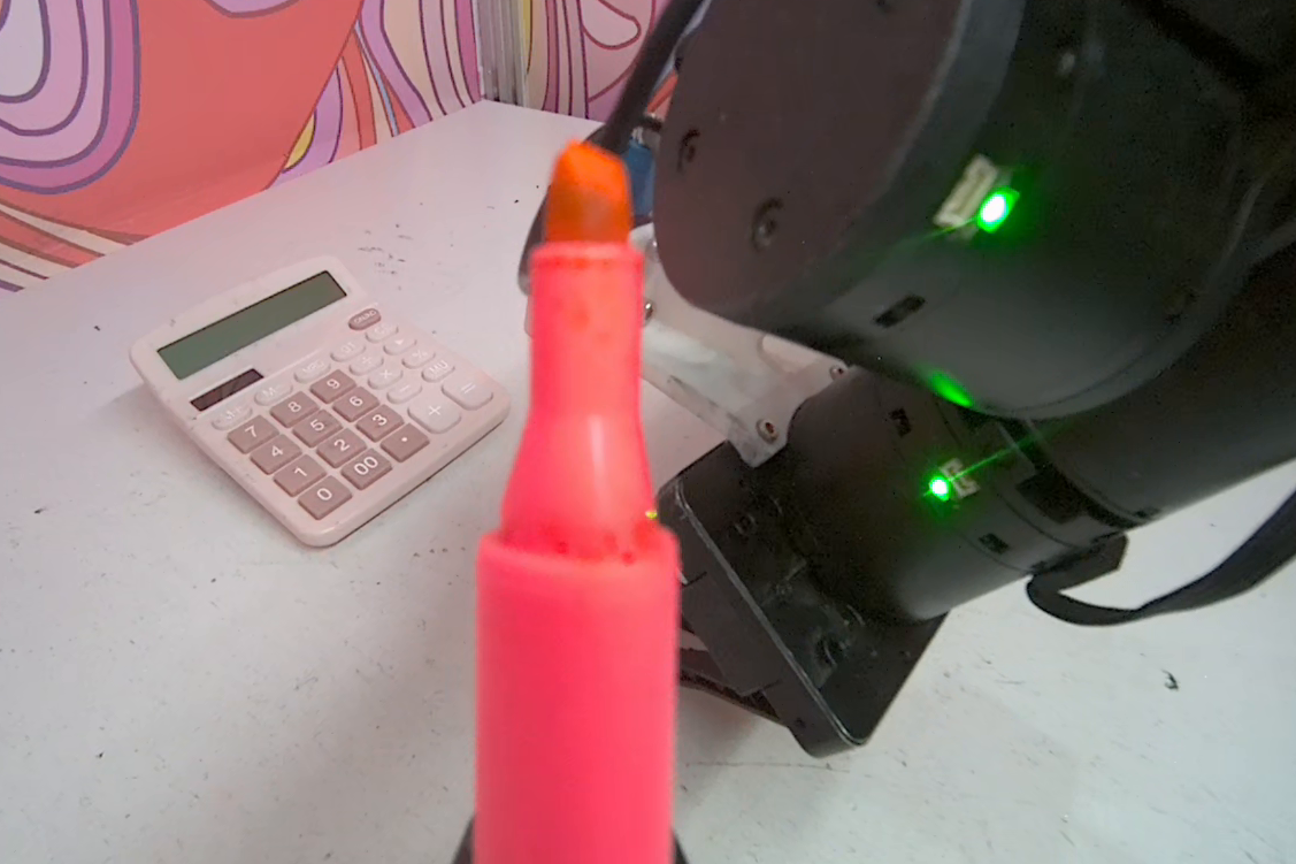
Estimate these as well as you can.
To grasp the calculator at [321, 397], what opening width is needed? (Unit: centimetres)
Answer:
around 11.4cm
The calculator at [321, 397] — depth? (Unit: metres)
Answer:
around 0.359m
